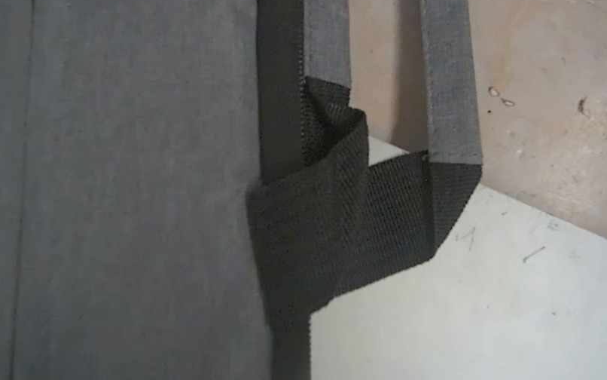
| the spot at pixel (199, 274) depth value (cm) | 14.1 |
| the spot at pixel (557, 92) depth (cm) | 19.2 |
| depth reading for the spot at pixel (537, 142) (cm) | 19.1 |
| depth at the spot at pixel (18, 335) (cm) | 13.7 |
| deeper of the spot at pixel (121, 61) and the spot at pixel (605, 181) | spot at pixel (605, 181) |
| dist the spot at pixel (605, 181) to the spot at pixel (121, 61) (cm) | 17.8 |
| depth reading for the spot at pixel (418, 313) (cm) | 18.2 |
